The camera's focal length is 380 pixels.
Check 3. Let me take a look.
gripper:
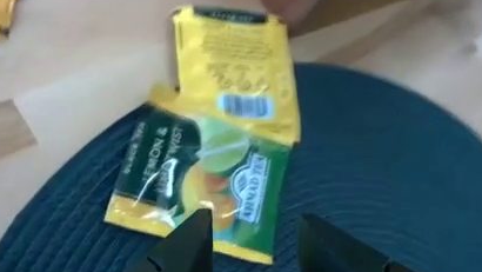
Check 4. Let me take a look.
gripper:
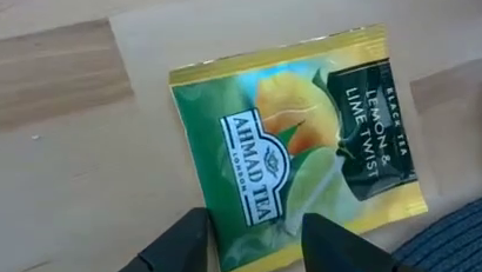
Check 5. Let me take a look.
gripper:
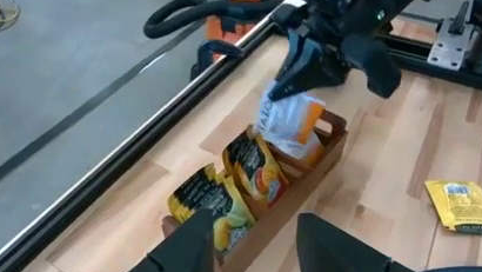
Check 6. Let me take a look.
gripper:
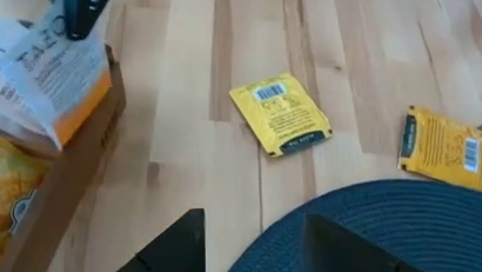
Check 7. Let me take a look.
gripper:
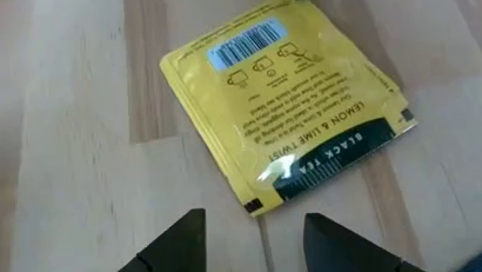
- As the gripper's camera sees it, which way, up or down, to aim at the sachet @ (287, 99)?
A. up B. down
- A. up
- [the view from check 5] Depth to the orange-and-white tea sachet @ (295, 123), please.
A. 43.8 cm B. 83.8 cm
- A. 43.8 cm
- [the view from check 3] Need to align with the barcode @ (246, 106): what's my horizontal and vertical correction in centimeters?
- left 0.0 cm, then up 1.6 cm
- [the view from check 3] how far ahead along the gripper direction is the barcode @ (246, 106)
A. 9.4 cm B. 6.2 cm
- A. 9.4 cm
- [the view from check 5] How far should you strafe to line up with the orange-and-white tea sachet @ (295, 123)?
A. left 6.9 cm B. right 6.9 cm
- B. right 6.9 cm
